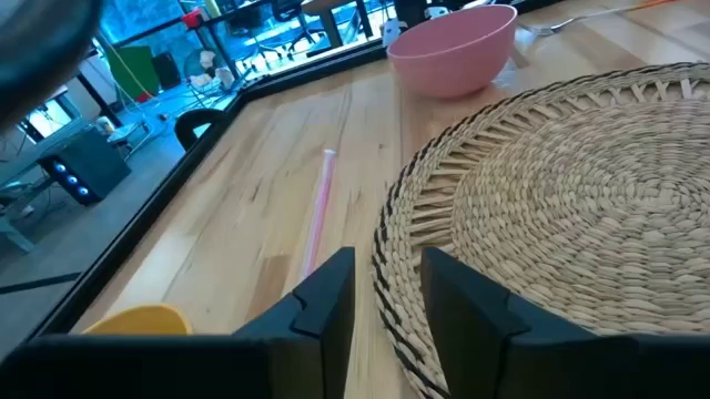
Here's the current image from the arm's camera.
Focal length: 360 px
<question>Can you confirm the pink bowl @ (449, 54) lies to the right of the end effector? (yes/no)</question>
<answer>yes</answer>
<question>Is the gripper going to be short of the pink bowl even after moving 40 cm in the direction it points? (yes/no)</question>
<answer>no</answer>
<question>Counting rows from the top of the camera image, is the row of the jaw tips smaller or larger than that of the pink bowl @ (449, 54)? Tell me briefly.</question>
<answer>The row number is larger for the jaw tips.</answer>
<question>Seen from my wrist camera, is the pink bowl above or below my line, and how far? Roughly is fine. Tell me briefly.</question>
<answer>Offset is 7 cm up.</answer>
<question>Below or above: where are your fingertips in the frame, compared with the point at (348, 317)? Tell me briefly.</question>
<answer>In the frame, the fingertips are above the point at (348, 317).</answer>
